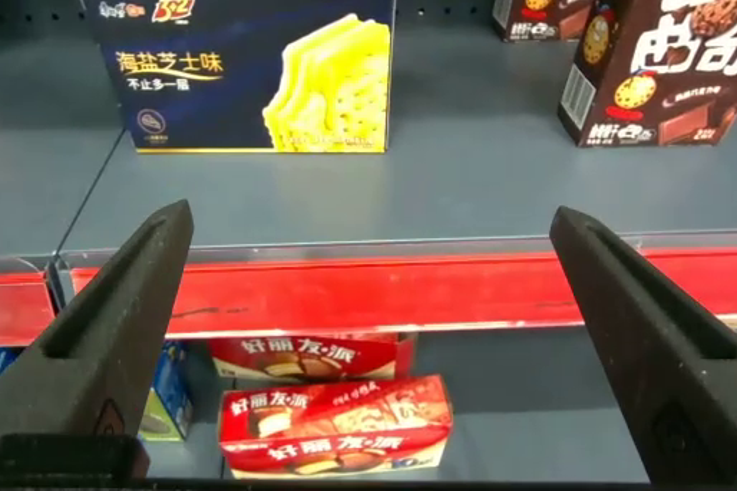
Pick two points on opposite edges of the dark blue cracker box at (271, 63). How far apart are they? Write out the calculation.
Real span ≈ 15.7 cm
Edge pixels: (105, 63), (392, 63)
Apparent span = 392 - 105 = 287 px
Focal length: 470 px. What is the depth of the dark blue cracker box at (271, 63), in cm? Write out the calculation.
Distance = focal length · real span / apparent span = 470 · 15.7 / 287 = 25.7 cm
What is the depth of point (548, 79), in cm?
35.6
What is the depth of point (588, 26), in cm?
27.6
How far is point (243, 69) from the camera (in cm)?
25.8
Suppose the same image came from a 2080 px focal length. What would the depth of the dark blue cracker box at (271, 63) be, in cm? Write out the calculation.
Distance = focal length · real span / apparent span = 2080 · 15.7 / 287 = 113.8 cm
